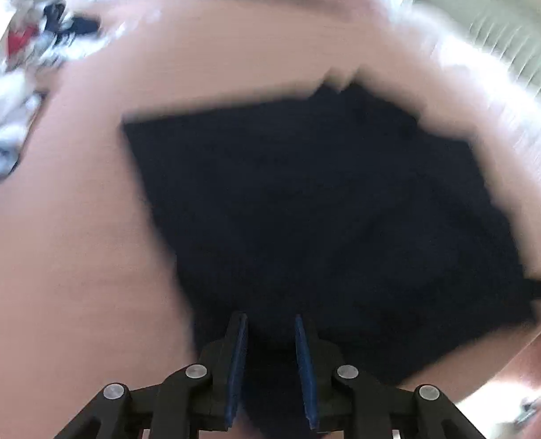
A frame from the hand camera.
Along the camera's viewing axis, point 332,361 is 7.6 centimetres out.
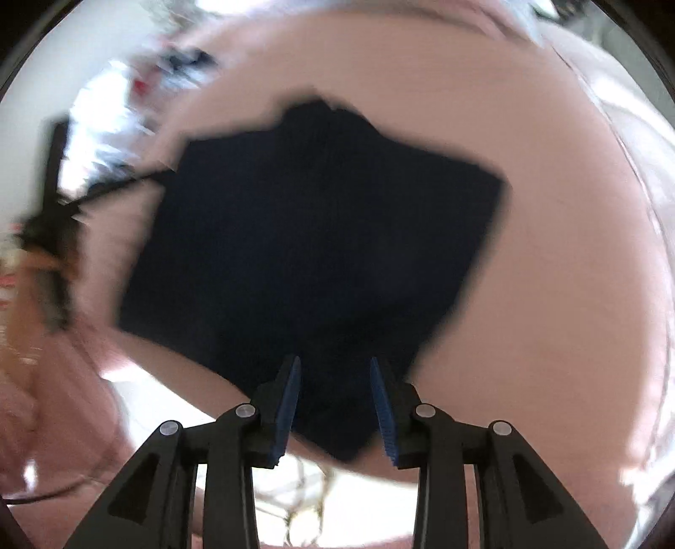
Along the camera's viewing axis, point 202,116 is 35.3 centimetres out.
